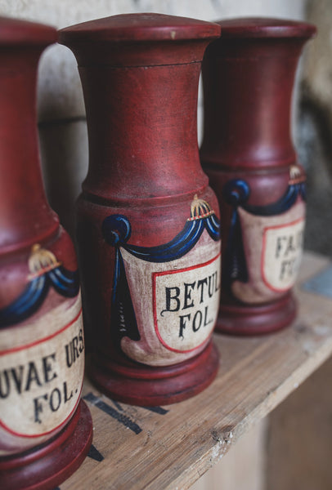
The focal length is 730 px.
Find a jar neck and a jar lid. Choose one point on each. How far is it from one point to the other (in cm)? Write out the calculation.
Jar neck: at (141, 131), depth ≈ 40.1 cm
Jar lid: at (139, 41), depth ≈ 37.1 cm
Gap across the image ≈ 4.1 cm
Depth gap = 40.1 - 37.1 = 3.0 cm
Distance = √(gap across the image² + depth gap²) = √(4.1² + 3.0²) = 5.1 cm
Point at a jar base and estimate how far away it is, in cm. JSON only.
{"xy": [158, 379], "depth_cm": 45.1}
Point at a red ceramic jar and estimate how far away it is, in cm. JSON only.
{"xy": [145, 207], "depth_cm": 40.6}
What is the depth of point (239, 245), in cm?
49.0
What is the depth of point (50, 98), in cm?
47.0
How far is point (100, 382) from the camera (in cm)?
46.2
